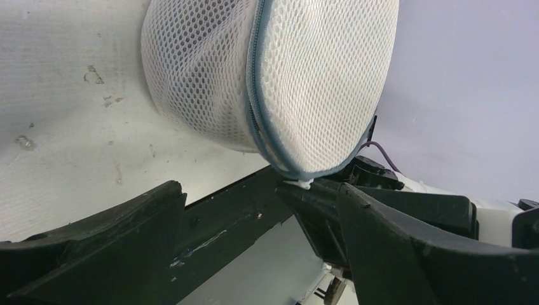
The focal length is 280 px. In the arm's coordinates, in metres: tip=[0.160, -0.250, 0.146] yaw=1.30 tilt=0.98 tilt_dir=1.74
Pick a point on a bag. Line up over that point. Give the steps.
Bag: pixel (266, 68)
Going straight down, the gripper lands at: (126, 125)
Offset right in the image ≈ 0.018 m
Offset up in the image ≈ 0.058 m
Image right, in the arm's axes = (cos(yaw), sin(yaw)) = (cos(1.30), sin(1.30)) = (0.267, 0.964)
Image up, in the arm's axes = (-sin(yaw), cos(yaw)) = (-0.964, 0.267)
Move = offset right × image right + offset up × image up = 0.018 × (0.267, 0.964) + 0.058 × (-0.964, 0.267) = (-0.051, 0.033) m
Target = tip + move = (0.160, -0.250) + (-0.051, 0.033) = (0.109, -0.217) m
Distance to move = √((-0.051)² + 0.033²) = 0.061 m
Lined up already (within 0.02 m)? 0.061 ≥ 0.02, so no
